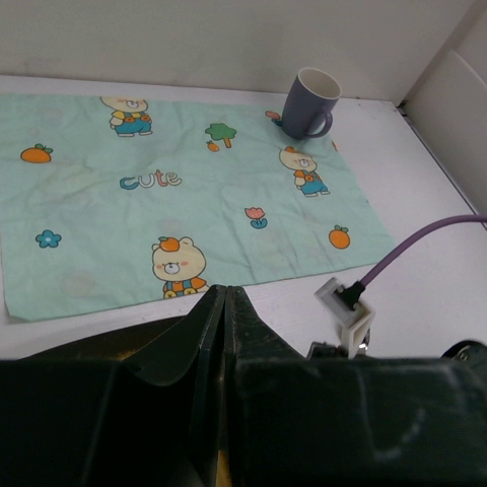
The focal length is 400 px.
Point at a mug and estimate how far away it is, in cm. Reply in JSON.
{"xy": [315, 91], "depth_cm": 69.2}
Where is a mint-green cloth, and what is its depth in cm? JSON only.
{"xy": [82, 232], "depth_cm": 47.9}
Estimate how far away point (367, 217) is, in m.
0.666
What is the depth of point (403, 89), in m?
0.915
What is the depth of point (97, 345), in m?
0.407
